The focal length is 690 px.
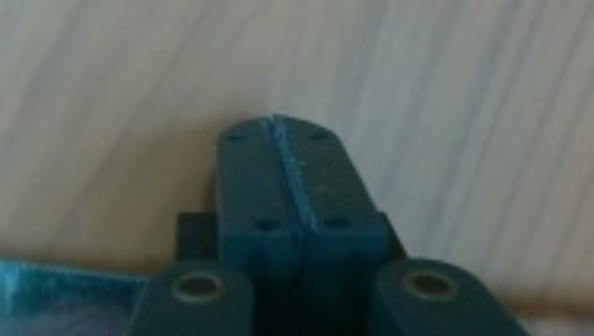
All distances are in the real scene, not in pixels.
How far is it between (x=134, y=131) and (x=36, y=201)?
0.021m

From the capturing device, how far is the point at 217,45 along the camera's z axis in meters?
0.119

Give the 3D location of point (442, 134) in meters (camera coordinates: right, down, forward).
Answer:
(0.027, -0.006, 0.132)

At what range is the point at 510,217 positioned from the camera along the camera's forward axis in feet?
0.454

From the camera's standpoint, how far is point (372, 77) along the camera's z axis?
0.127 m

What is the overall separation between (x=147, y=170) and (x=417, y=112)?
0.050 meters

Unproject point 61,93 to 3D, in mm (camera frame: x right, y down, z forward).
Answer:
(-40, -13, 113)

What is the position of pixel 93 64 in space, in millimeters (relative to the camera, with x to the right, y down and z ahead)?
(-35, -18, 113)

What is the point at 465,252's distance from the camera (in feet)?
0.450

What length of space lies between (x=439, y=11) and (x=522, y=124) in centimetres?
2.7

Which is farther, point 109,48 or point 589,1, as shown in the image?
point 589,1

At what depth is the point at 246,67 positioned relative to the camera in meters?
0.121

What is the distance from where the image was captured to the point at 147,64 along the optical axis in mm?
116

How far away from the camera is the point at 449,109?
0.433ft

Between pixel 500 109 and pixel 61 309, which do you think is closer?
pixel 61 309

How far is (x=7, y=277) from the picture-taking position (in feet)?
0.377

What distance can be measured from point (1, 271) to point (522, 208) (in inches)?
3.83

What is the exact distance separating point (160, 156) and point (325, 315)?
5.2 cm

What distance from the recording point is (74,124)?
11.4cm

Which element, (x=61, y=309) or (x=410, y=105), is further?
(x=410, y=105)

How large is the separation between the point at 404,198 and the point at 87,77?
0.062 m
